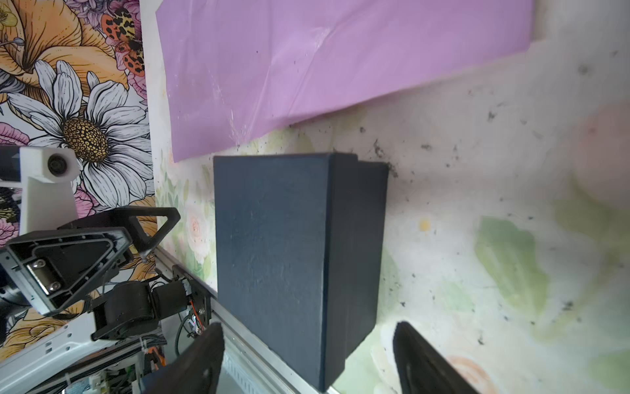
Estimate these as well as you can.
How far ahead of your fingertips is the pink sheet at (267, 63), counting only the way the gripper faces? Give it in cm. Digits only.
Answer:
23
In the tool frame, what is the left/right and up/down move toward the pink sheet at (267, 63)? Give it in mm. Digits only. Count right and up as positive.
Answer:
-43, 112
